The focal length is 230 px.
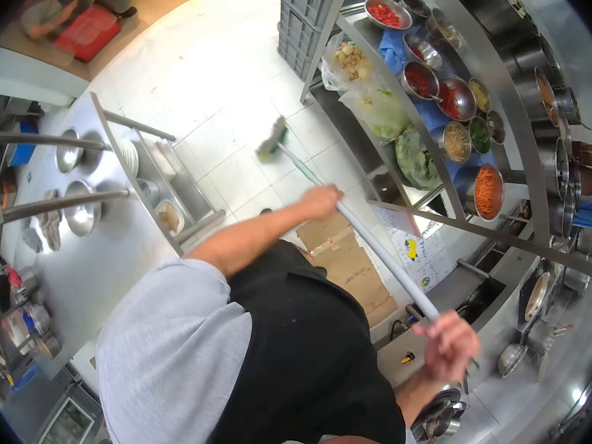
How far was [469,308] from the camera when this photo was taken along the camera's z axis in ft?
4.421

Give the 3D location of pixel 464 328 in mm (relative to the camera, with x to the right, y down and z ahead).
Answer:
(233, 146, 226)

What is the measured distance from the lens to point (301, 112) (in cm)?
138.2

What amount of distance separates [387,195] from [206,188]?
1.154 m

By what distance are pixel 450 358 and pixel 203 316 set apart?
32.2 centimetres

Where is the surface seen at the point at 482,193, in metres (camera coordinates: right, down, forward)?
(0.606, -0.095, 0.551)

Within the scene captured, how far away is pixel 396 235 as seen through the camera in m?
1.581

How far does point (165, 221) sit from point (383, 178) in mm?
1168

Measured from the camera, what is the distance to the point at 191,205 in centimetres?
120.4

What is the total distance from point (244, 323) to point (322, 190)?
16.46 inches

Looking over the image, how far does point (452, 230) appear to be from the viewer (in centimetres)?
156.6

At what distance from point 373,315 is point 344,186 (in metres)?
1.083

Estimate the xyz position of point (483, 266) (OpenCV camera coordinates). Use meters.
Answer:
(1.504, 0.351, 1.346)

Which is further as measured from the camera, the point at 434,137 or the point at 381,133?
the point at 381,133

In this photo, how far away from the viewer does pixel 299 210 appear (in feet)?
1.669

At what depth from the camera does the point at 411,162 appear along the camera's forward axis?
0.747 metres

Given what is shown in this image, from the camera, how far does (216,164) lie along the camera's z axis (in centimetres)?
140.2

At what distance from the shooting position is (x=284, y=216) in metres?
0.485

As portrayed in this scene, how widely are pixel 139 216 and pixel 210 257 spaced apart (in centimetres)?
33.6
